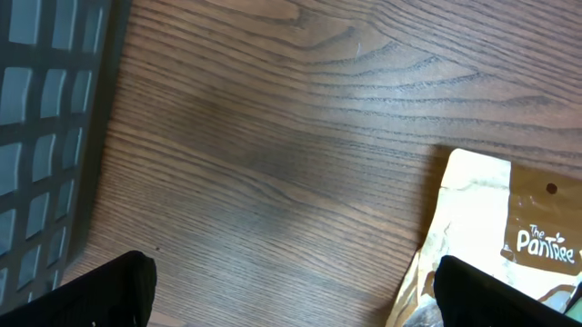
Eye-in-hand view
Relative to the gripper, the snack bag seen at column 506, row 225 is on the right.
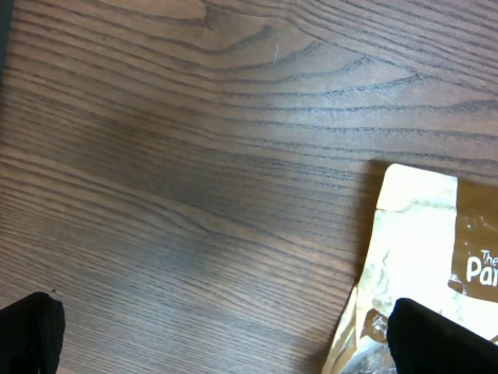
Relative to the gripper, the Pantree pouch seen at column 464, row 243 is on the right.
